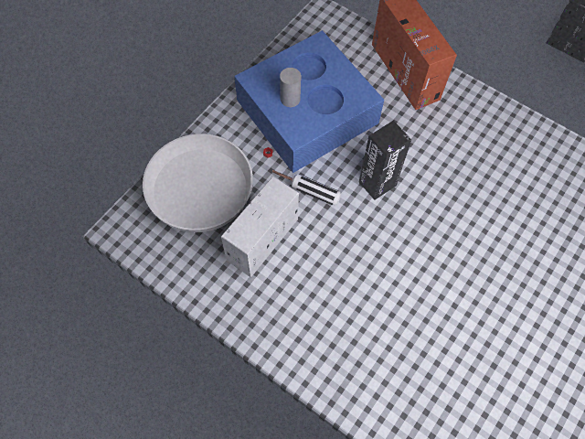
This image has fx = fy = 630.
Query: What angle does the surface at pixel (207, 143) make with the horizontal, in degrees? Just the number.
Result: 71
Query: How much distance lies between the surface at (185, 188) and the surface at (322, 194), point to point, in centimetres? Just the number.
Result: 19.1
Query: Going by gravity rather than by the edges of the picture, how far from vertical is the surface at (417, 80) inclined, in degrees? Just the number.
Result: 0
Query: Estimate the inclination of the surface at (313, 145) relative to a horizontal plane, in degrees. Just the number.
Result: 89
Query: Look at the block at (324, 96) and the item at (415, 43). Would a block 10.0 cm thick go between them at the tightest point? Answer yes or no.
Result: no
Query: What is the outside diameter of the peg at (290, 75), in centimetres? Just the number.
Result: 2.8
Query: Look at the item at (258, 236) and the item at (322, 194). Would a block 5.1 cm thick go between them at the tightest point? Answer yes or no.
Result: no
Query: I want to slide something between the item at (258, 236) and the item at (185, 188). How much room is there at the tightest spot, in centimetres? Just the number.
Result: 2.1
